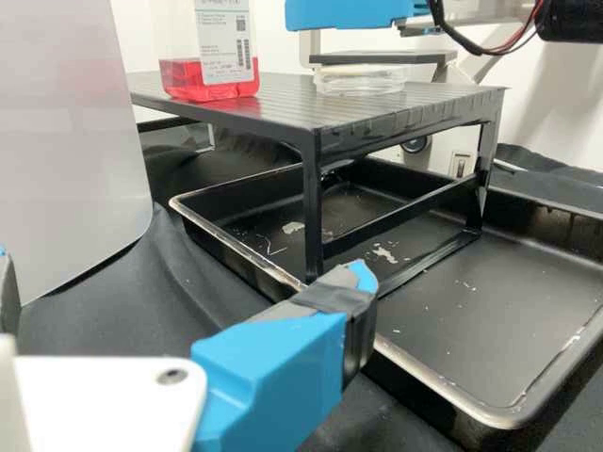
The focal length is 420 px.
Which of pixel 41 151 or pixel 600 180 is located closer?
pixel 41 151

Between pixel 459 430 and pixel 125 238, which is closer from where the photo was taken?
pixel 459 430

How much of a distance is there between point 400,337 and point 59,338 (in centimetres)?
25.3

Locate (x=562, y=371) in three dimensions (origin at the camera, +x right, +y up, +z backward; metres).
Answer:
(0.131, -0.072, -0.213)

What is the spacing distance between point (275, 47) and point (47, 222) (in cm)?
71.6

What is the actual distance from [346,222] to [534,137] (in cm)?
38.0

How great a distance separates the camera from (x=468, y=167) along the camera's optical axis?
56.1 cm

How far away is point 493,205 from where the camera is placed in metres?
0.443

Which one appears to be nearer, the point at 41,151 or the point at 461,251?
the point at 41,151

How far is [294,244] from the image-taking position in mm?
443

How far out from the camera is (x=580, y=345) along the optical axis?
23.1 cm

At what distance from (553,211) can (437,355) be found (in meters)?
0.210

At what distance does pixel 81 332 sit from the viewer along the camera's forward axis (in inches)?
12.74

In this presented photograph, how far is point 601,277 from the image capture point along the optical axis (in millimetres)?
366

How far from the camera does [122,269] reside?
0.402m

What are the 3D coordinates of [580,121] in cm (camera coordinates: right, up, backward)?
(40.0, 15.2, -60.7)

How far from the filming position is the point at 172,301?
35.1cm

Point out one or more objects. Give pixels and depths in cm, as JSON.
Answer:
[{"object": "lid", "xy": [358, 72], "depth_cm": 37.5}]
